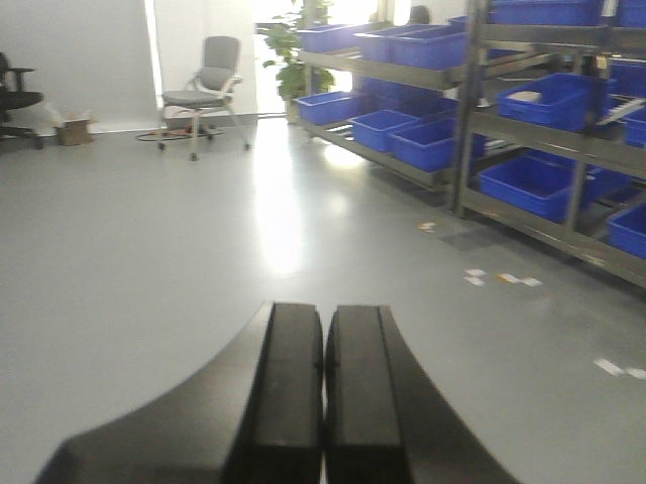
I'd like the distance from the camera to the spot at [107, 265]. Give it in centimeters. -> Approx. 218 cm.
I'd like the distance from the camera to the spot at [572, 240]. Give it in centimeters. -> Approx. 224 cm.
I'd like the distance from the camera to the spot at [582, 152]. Give it in centimeters. -> Approx. 214 cm.
I'd like the distance from the camera to the spot at [443, 31]. Give it in centimeters. -> Approx. 305 cm.
I'd like the distance from the camera to the spot at [619, 47]. Give it in centimeters. -> Approx. 193 cm.
I'd like the distance from the camera to the spot at [94, 376]. Give it in centimeters. -> Approx. 149 cm.
